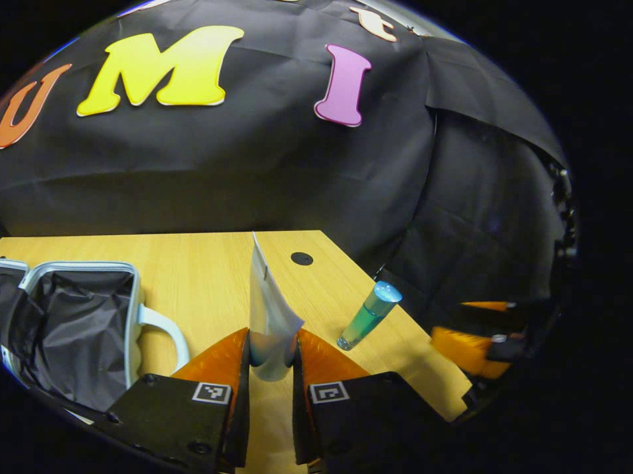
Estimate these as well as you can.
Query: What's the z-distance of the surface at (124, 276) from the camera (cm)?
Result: 19.7 centimeters.
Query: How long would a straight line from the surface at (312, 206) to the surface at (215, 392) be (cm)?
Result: 53.7 centimeters.
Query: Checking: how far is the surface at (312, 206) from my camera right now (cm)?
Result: 56.2 centimeters.
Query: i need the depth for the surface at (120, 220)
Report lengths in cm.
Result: 32.4 centimeters.
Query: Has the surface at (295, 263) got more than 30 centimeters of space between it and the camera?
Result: Yes.
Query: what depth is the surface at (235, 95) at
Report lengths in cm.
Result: 31.3 centimeters.
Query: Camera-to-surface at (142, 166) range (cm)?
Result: 29.5 centimeters.
